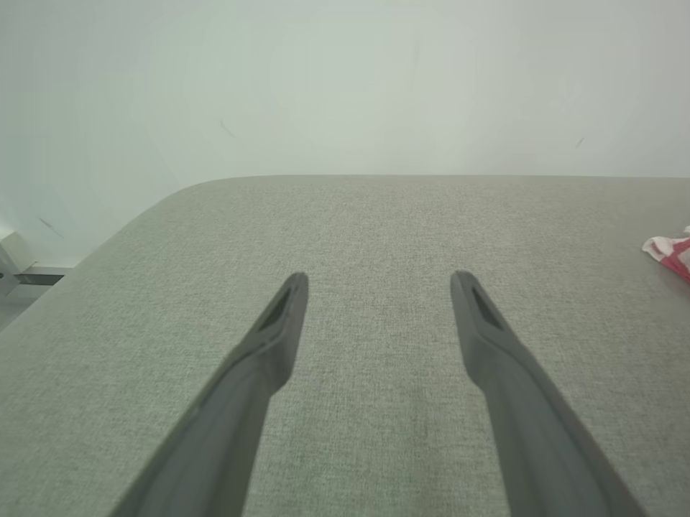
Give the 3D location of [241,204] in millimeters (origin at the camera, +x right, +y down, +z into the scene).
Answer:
(-112, -59, 397)

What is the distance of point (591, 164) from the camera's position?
0.563 meters

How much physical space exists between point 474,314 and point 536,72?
1.887 feet

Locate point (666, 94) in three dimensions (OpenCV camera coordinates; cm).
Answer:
(49.3, -25.5, 49.2)

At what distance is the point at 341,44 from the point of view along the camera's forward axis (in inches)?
20.92

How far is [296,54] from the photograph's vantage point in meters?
0.546

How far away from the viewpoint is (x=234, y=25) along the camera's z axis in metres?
0.536

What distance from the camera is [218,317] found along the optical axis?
24.6cm

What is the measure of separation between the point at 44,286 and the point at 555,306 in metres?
0.987

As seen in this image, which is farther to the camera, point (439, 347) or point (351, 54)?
point (351, 54)

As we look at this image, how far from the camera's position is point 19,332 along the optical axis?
274 millimetres

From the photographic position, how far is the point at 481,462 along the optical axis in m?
0.154

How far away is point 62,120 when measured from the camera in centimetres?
64.8

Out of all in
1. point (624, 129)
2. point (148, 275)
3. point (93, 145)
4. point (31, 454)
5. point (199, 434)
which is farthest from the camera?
point (93, 145)

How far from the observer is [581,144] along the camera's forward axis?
55.1 centimetres

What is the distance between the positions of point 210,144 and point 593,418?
2.153 feet

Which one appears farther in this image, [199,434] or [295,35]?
[295,35]

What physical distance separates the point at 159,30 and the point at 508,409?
0.687m

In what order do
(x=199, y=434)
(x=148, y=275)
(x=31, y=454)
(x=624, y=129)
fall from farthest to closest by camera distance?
(x=624, y=129)
(x=148, y=275)
(x=31, y=454)
(x=199, y=434)

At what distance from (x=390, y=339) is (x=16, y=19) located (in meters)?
0.776

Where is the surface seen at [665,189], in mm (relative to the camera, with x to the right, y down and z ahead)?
(356, -79, 357)

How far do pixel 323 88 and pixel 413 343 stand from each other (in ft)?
1.591

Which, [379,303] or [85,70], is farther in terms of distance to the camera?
[85,70]
